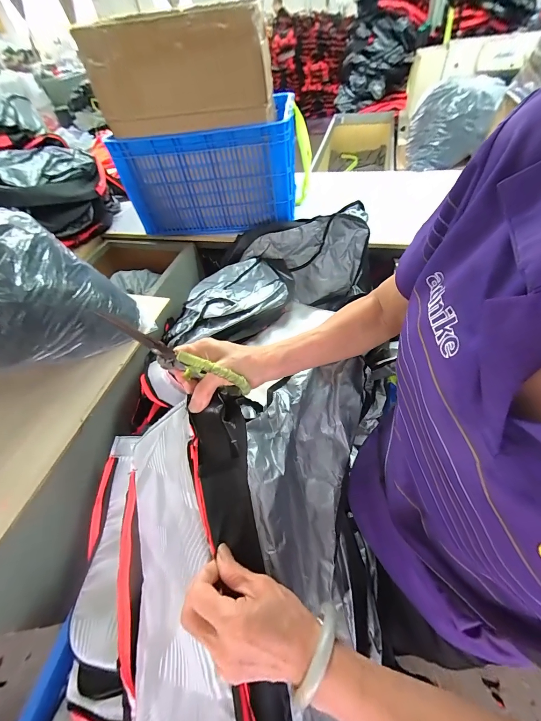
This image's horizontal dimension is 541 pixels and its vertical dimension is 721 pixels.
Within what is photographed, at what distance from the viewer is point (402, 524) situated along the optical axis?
28.7cm

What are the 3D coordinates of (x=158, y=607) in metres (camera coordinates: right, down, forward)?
(-0.154, 0.343, 0.384)

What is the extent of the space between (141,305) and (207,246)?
0.414m

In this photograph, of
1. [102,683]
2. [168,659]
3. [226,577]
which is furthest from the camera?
[102,683]

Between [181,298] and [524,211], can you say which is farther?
[181,298]

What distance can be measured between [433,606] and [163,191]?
119.8 cm

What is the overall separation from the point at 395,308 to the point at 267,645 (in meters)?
0.368

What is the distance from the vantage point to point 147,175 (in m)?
0.930

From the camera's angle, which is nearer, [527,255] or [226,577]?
[527,255]

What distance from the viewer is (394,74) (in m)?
1.824

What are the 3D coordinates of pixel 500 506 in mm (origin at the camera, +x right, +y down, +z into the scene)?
(131, 83, 156)

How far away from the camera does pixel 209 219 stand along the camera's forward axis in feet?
3.384

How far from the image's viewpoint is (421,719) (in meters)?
0.194

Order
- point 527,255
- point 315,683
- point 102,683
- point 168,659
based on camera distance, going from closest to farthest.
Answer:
1. point 527,255
2. point 315,683
3. point 168,659
4. point 102,683

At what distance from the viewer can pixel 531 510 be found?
0.468ft

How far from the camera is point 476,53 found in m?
1.239

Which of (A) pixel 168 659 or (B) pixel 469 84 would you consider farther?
(B) pixel 469 84

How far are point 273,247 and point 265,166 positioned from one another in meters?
0.235

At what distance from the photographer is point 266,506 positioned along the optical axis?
0.294 meters

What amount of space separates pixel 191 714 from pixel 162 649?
92 mm

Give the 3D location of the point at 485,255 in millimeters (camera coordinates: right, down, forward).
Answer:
(137, -67, 178)

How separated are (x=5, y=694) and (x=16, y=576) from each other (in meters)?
0.592

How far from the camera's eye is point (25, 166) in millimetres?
967
